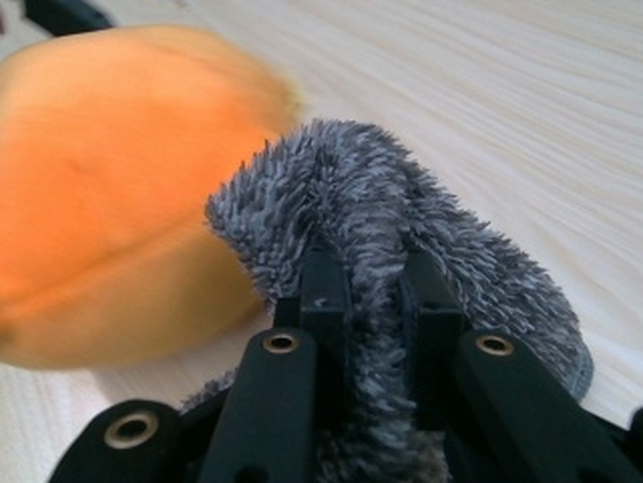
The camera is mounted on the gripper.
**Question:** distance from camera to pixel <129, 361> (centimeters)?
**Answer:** 14.4 cm

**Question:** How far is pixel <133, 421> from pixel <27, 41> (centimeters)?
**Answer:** 40.4 cm

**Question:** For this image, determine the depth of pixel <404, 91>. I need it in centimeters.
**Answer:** 25.8 cm

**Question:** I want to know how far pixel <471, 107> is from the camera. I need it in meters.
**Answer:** 0.244 m

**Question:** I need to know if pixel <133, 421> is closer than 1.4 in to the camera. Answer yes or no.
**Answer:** No

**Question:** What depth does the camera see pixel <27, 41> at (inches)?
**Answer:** 13.7 in

